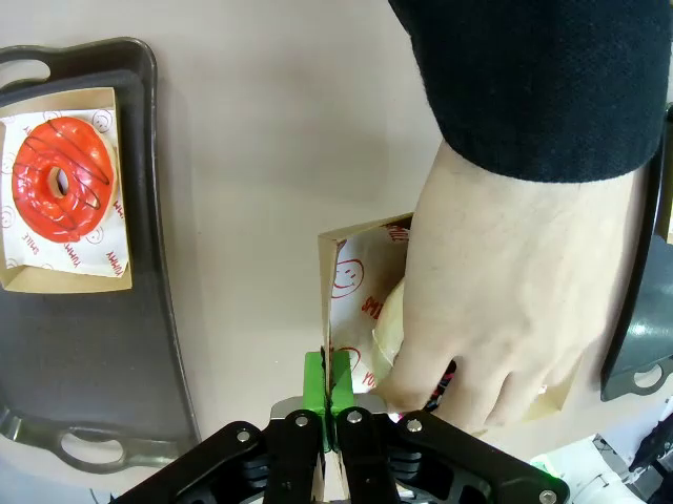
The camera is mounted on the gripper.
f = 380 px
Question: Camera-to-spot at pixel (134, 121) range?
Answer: 24.3 cm

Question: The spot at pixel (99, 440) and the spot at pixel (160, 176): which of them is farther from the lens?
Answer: The spot at pixel (99, 440)

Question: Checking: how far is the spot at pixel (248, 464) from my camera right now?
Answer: 9.0 cm

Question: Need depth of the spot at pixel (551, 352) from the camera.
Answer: 12.8 cm

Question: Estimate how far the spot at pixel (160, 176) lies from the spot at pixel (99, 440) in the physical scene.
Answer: 30.1 cm

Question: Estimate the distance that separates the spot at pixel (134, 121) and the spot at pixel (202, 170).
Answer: 6.7 cm

